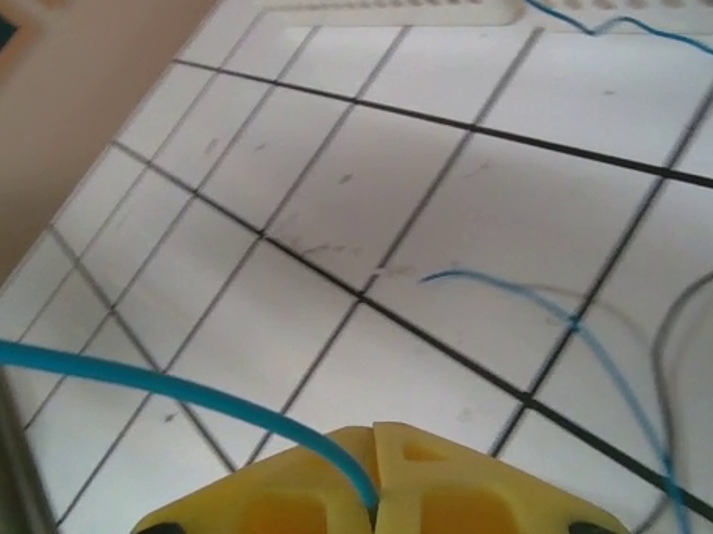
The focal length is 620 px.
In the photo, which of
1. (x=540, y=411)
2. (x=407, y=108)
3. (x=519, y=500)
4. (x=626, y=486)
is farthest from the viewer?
(x=407, y=108)

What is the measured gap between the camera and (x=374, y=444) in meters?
0.083

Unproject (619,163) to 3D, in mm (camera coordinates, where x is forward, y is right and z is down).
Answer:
(242, 105, -41)

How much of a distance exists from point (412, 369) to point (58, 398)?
281 millimetres

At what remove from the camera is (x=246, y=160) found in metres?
0.422

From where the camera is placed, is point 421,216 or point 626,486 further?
point 421,216

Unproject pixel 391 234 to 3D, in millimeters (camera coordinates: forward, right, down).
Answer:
(301, 17, -16)

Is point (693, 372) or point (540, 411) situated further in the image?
point (540, 411)

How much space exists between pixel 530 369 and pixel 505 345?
0.047ft

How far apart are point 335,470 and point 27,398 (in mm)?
445

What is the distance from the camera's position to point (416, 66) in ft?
1.162

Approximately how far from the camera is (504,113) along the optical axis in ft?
0.963

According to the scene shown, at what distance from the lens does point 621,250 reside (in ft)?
0.741

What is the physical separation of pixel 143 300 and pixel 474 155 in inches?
9.65

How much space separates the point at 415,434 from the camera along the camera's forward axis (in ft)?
0.283

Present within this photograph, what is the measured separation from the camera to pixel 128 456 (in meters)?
0.345

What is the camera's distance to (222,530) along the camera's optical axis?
0.213ft
